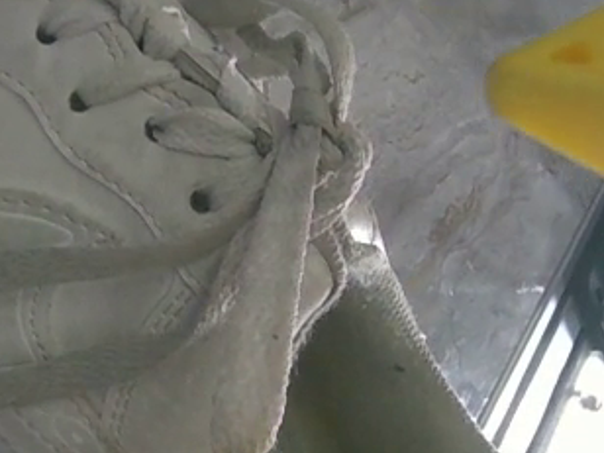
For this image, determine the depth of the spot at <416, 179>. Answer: 34.0 cm.
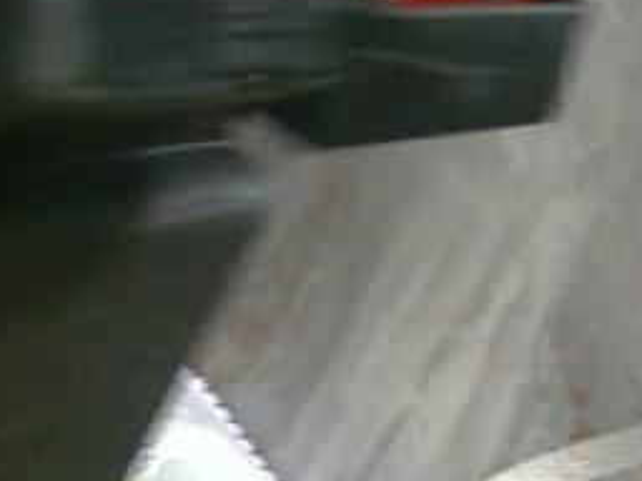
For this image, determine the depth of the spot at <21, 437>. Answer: 8.6 cm.
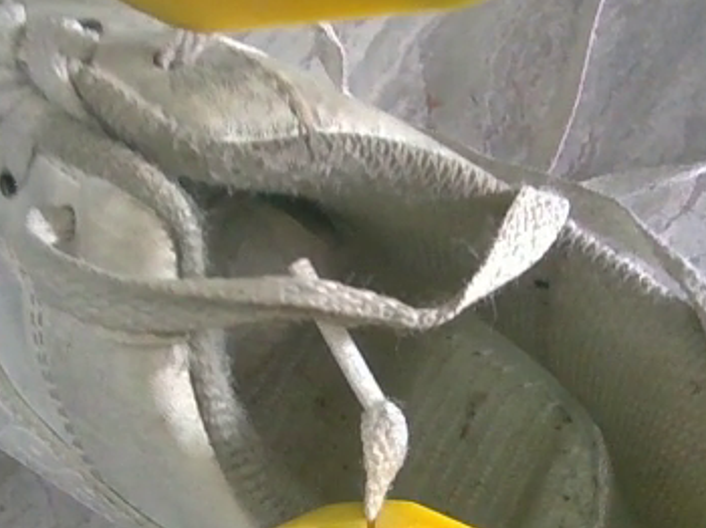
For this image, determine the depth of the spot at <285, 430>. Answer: 11.3 cm.
